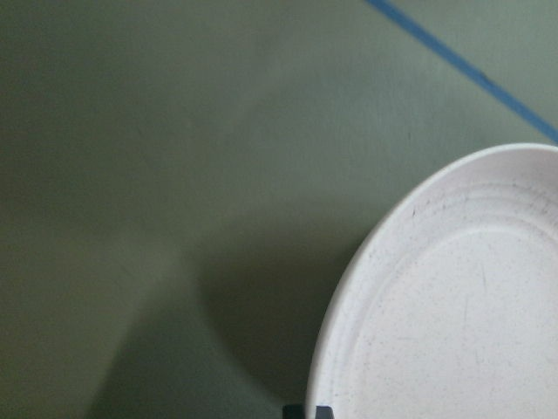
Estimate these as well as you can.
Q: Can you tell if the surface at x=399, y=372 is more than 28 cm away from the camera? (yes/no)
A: No
